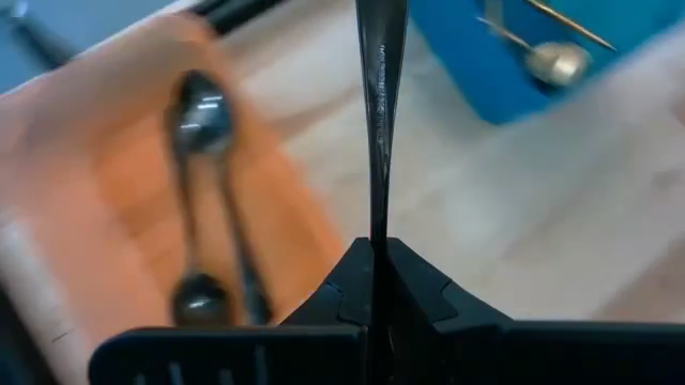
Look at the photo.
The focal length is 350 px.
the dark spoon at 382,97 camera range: 9.6 centimetres
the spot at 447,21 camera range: 22.8 centimetres
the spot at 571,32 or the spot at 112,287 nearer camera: the spot at 112,287
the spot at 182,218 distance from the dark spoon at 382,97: 19.4 centimetres
